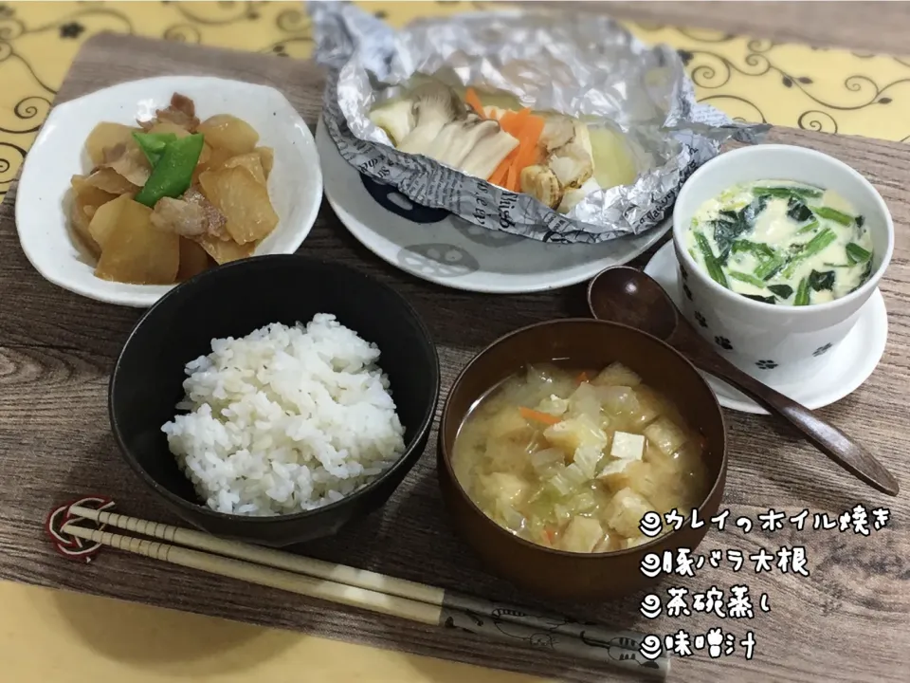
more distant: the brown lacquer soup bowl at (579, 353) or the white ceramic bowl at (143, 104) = white ceramic bowl
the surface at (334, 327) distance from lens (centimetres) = 49.0
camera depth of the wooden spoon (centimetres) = 50.9
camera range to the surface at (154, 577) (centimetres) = 46.4
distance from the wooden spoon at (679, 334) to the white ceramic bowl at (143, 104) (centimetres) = 26.4
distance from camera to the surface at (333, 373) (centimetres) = 47.7
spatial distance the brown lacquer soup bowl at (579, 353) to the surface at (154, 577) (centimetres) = 17.9
